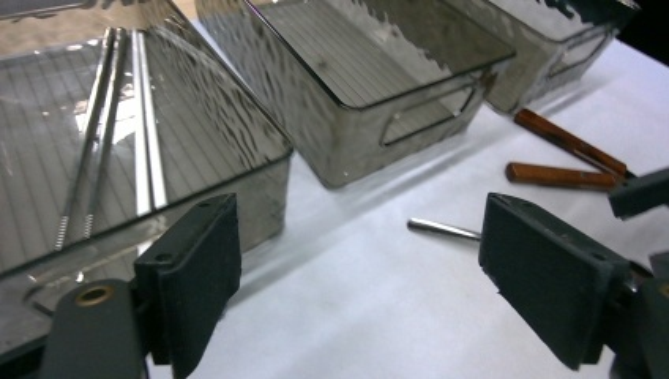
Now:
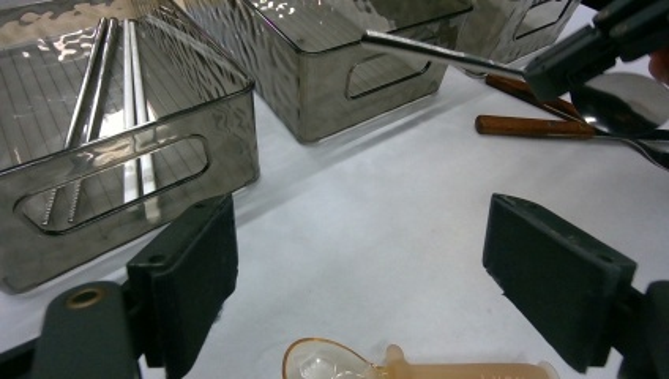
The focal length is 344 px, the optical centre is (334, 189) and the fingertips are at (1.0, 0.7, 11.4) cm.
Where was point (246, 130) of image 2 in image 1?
[280, 191]
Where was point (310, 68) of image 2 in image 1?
[349, 122]
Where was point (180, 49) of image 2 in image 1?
[198, 75]
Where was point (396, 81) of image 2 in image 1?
[432, 125]
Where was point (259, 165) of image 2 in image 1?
[285, 216]
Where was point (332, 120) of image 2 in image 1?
[361, 166]
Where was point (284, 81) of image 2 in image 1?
[315, 125]
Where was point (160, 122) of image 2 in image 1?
[192, 198]
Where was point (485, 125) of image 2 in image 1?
[517, 174]
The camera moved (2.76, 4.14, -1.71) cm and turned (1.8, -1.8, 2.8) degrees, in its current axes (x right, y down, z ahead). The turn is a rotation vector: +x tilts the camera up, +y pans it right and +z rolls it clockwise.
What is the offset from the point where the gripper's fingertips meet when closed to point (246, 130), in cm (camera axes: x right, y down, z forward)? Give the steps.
In image 1: (280, 191)
Lens distortion: small
Corrected for the turn = (280, 191) rotated by (-1.8, 1.8, -2.8) degrees = (291, 204)
Shift in y = 204 - 130 = 74 px
Pixels from centre = 204 - 189 = 15 px
Depth = (focal length * move down - pixels from centre * move ahead) / shift = (344 * 4.14 - 15 * (-1.71)) / 74 = (1424.16 - (-25.65)) / 74 = 1449.81 / 74 = 19.6 cm
Right of the camera = (x - centre x) * depth / focal length = (246 - 334) * 19.6 / 344 = -5.0 cm
Down from the camera = (y - centre y) * depth / focal length = (130 - 189) * 19.6 / 344 = -3.4 cm
Offset = (right, down, depth) - fingertips = (-5.0, -3.4, 19.6) - (1.0, 0.7, 11.4) = (-6.0, -4.1, 8.2) cm
If I closed now, would that point be between the fingertips? no
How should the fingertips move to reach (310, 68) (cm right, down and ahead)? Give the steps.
In image 1: (349, 122)
Lens distortion: small
Corrected for the turn = (349, 122) rotated by (-1.8, 1.8, -2.8) degrees = (357, 132)
Shift in y = 132 - 68 = 64 px
Pixels from centre = 132 - 189 = -57 px
Depth = (focal length * move down - pixels from centre * move ahead) / shift = (344 * 4.14 - (-57) * (-1.71)) / 64 = (1424.16 - 97.47) / 64 = 1326.69 / 64 = 20.7 cm
Right of the camera = (x - centre x) * depth / focal length = (310 - 334) * 20.7 / 344 = -1.4 cm
Down from the camera = (y - centre y) * depth / focal length = (68 - 189) * 20.7 / 344 = -7.3 cm
Offset = (right, down, depth) - fingertips = (-1.4, -7.3, 20.7) - (1.0, 0.7, 11.4) = (-2.4, -8.0, 9.3) cm
If I closed now, would that point be between the fingertips? no
